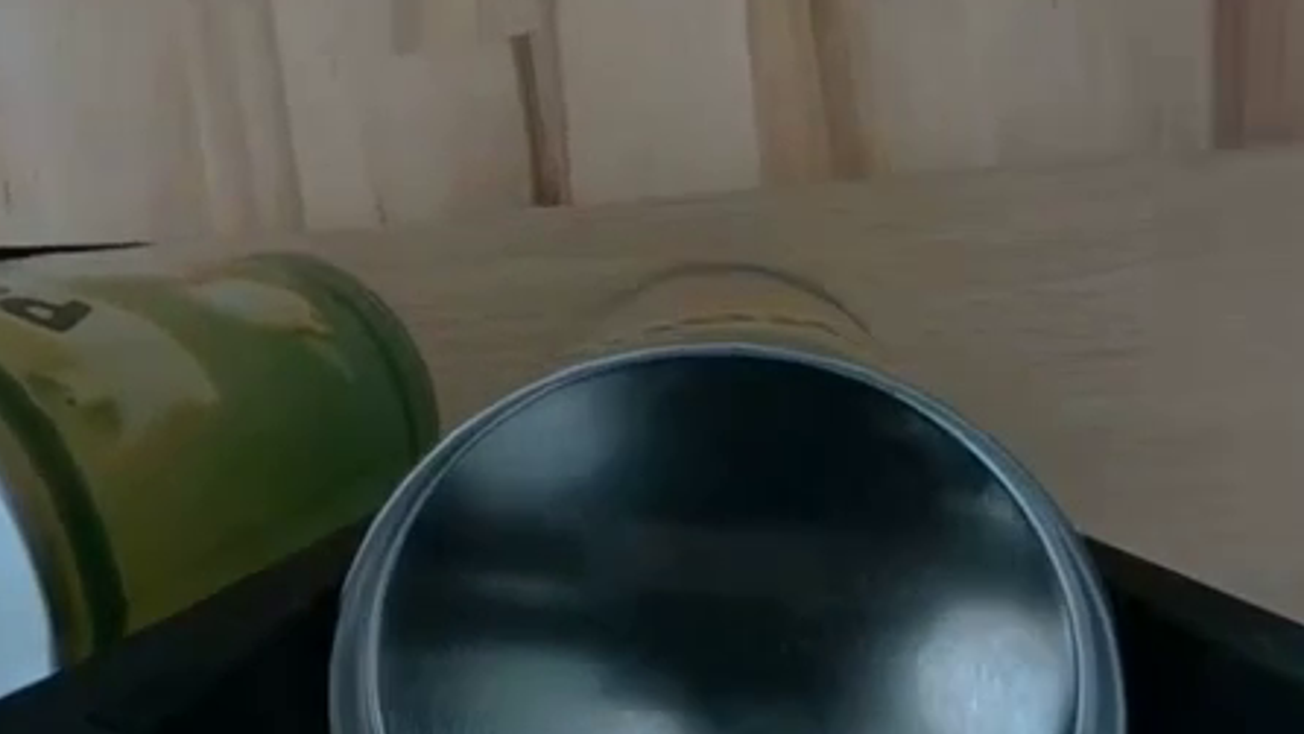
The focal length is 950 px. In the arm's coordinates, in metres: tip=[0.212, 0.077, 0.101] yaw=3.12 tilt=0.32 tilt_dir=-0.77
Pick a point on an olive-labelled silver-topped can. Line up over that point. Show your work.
Olive-labelled silver-topped can: pixel (726, 659)
Going straight down, the gripper lands at: (731, 569)
Gap right in the picture ≈ 0.004 m
Gap up in the picture ≈ 0.002 m
Picture right, in the arm's axes = (cos(yaw), sin(yaw)) = (cos(3.12), sin(3.12)) = (-1.000, 0.022)
Picture up, in the arm's axes = (-sin(yaw), cos(yaw)) = (-0.022, -1.000)
Move = gap right × picture right + gap up × picture up = 0.004 × (-1.000, 0.022) + 0.002 × (-0.022, -1.000) = (-0.004, -0.002) m
Goal = tip + move = (0.212, 0.077) + (-0.004, -0.002) = (0.208, 0.075) m
Distance to move = √((-0.004)² + (-0.002)²) = 0.004 m
Lined up already (within 0.02 m)? 0.004 < 0.02, so yes
